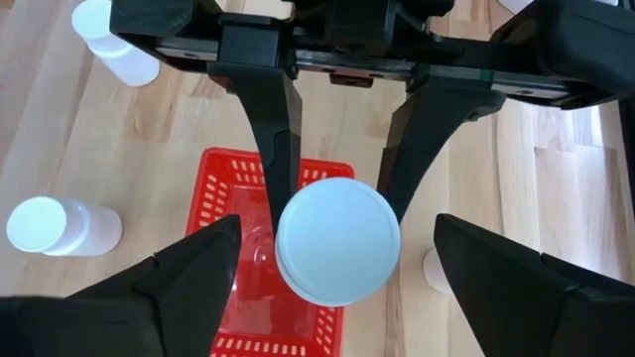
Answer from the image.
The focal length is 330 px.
Moving a pointer rightward across the image, is the bottle located at 58,227 reached after the cap located at 338,237? -> no
If someone said the cap located at 338,237 is nearer the camera than the bottle located at 58,227, would they be wrong or right? -> right
Which side of the cap located at 338,237, right or left in the camera view, faces away from the bottle located at 58,227? -> right
For which would a laser rangefinder at the camera measure a longer light flight time: the bottle located at 58,227 or the cap located at 338,237? -> the bottle
